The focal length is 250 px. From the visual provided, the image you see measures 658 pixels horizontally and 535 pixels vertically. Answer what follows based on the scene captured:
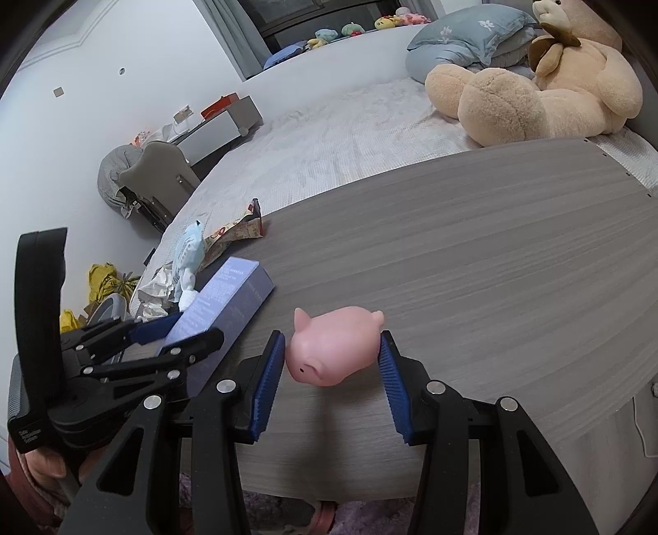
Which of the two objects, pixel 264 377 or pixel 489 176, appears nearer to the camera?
pixel 264 377

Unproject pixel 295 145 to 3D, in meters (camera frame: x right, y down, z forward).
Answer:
(-0.126, -0.500, 0.833)

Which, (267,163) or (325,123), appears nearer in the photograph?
(267,163)

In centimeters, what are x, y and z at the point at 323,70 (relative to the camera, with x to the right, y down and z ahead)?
(-4.3, -136.7, 122.2)

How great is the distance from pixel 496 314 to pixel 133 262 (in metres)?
1.930

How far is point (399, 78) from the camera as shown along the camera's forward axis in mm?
1217

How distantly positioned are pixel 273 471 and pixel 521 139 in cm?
55.4

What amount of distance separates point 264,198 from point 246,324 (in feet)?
1.569

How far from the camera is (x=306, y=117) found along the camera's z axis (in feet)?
3.801

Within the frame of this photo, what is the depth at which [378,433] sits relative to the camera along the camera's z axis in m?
0.121

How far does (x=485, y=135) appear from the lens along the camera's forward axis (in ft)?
1.150

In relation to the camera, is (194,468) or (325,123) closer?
(194,468)

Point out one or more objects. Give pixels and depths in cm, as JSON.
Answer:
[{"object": "pink pig toy", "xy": [335, 352], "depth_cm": 10.6}]

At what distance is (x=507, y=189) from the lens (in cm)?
19.2

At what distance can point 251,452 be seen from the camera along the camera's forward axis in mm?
137

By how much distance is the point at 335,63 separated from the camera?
1.178 meters

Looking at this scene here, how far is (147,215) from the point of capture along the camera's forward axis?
4.311 ft

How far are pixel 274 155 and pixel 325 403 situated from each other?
92.2 cm
